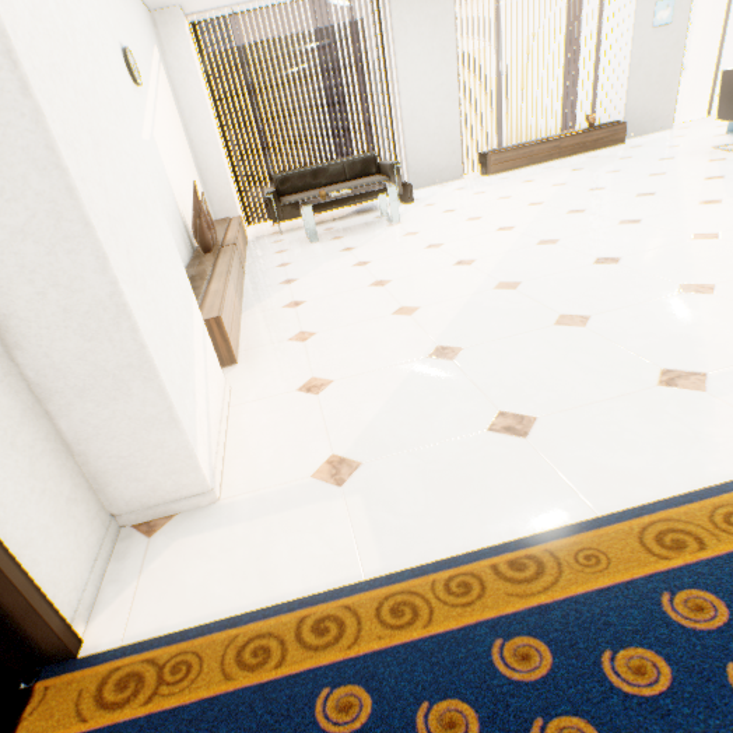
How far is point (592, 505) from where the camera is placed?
4.79 ft

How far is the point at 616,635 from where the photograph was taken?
1.09 m

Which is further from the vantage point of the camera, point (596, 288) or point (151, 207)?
point (596, 288)

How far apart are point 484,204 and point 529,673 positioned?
5.77 m

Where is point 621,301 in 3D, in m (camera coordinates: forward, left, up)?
(2.76, -1.48, 0.37)

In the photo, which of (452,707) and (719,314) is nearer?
(452,707)

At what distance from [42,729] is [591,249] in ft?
13.5

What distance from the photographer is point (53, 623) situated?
3.79ft

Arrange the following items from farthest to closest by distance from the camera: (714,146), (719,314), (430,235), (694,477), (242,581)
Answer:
(714,146) > (430,235) > (719,314) > (694,477) > (242,581)

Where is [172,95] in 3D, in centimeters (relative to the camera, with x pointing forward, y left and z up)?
(615, 267, 368)

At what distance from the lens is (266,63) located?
54.2 meters

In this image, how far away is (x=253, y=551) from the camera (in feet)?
4.85

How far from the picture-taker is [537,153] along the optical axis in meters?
8.01

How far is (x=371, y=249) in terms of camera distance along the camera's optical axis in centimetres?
498

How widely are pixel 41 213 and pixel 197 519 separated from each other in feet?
3.75

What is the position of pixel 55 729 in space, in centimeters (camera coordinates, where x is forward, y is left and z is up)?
(104, 80, -93)

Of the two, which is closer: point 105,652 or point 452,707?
point 452,707

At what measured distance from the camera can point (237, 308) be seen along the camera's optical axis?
355 centimetres

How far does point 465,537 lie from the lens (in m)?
1.41

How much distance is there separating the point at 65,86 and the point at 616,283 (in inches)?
119

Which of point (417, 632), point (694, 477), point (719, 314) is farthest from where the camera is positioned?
point (719, 314)

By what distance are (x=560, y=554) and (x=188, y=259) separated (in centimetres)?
415

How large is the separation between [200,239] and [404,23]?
5356mm
